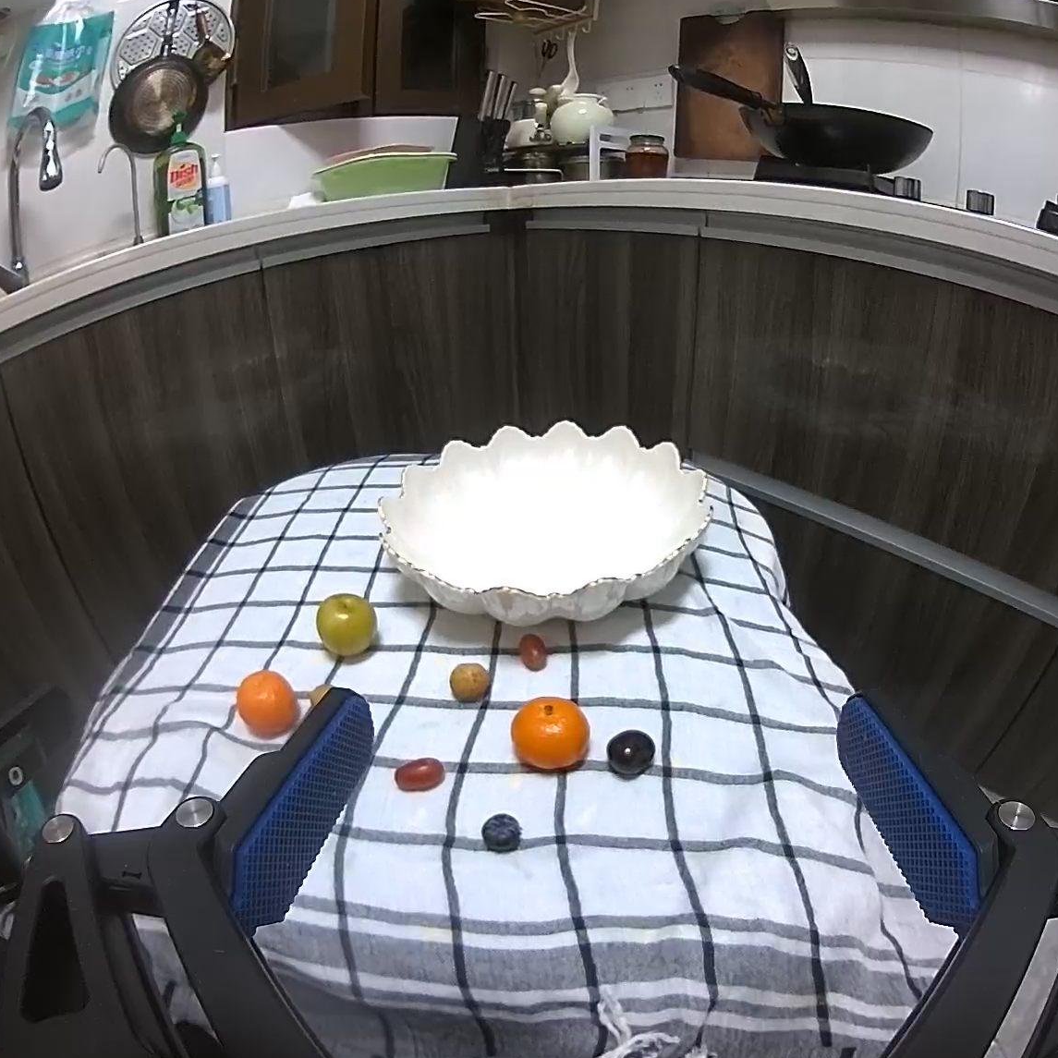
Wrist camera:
Find the distance between the white scalloped bowl @ column 528, row 529 and the orange @ column 548, row 730. Round it. Write numbers in words.
=> twenty-six centimetres
what depth is the blueberry @ column 502, row 830 at
Round it. Write numbers in words.
=> twenty-seven centimetres
Of the wok @ column 809, row 133 and the orange @ column 548, row 730, which lies nearer to the camera?
=> the orange
Camera-to-white scalloped bowl range? Round it. Write numbers in words.
=> fifty-four centimetres
